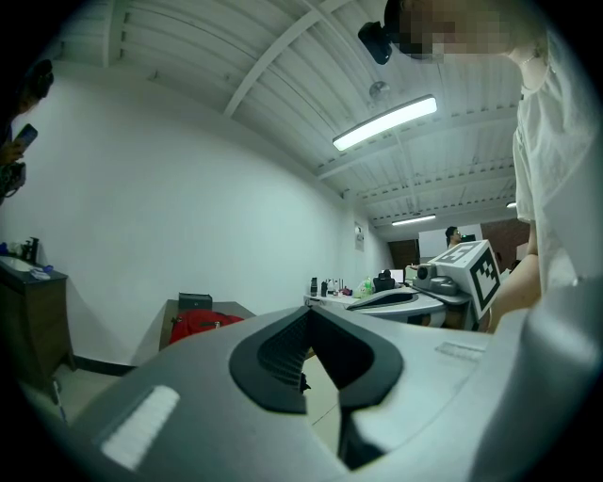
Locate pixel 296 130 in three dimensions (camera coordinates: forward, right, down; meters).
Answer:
(1.611, -0.097, -1.457)

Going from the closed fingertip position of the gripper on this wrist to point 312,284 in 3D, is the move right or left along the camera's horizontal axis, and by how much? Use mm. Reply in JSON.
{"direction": "right", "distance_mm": 105}

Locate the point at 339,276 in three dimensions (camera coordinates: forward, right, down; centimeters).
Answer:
(250.3, 65.6, 66.3)

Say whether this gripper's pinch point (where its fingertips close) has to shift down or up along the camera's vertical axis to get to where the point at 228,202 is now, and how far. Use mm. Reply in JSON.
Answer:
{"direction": "up", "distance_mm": 412}

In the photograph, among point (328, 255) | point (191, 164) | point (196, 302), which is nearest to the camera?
point (196, 302)

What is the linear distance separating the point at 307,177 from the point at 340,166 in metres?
0.547

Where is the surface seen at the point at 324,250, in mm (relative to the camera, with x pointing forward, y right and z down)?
(2260, 337, 176)

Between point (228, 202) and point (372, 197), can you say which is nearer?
point (228, 202)

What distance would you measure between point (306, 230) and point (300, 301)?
0.984 m

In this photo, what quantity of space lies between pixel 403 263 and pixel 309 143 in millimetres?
5021

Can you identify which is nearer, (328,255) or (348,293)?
(348,293)

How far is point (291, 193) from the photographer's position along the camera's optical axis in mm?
1868

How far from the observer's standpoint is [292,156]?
1.975 metres

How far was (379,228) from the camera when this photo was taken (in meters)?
4.496

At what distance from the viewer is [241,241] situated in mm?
1323

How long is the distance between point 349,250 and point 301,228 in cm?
113.1

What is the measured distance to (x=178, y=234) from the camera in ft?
3.043

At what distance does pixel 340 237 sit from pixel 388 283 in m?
1.446

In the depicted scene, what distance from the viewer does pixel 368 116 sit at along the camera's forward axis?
130.6 cm

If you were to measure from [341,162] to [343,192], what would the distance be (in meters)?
1.020

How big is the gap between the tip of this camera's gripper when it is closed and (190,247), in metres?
1.287

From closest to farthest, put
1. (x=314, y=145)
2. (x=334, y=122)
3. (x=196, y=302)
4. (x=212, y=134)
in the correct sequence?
(x=196, y=302) < (x=212, y=134) < (x=334, y=122) < (x=314, y=145)

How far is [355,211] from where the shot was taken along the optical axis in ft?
9.251

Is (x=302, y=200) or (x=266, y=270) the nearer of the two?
(x=266, y=270)

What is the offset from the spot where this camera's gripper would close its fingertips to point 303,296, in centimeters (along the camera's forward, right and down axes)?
(172.5, -0.5, 70.2)

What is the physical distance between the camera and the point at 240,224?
133.1 cm

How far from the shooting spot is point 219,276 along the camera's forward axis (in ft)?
3.716
